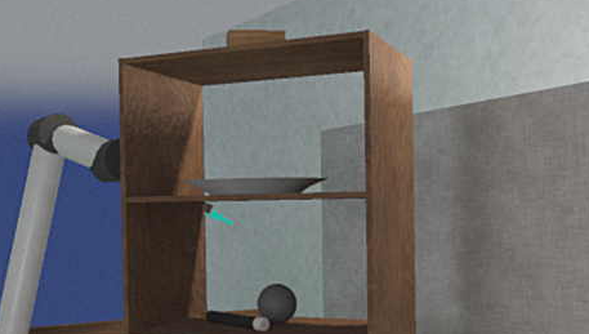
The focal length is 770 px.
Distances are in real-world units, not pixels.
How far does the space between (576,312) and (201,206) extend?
22.00 inches

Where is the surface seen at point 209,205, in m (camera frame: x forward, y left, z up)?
(1.271, 0.141, -0.064)

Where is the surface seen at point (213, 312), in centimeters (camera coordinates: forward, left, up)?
(108.9, 11.6, -20.8)

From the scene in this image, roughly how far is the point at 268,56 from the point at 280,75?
0.498 feet

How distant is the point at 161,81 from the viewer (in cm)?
110.8

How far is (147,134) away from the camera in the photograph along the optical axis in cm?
106.5

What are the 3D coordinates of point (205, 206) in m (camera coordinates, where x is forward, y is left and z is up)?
(1.274, 0.147, -0.066)

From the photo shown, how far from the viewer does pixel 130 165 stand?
3.351 ft

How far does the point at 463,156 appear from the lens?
4.074 feet

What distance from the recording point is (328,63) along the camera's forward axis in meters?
1.065

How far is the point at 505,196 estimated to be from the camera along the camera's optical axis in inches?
45.65

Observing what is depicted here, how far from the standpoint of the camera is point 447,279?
1.268 metres

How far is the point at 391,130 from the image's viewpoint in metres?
0.985

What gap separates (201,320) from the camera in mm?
1123
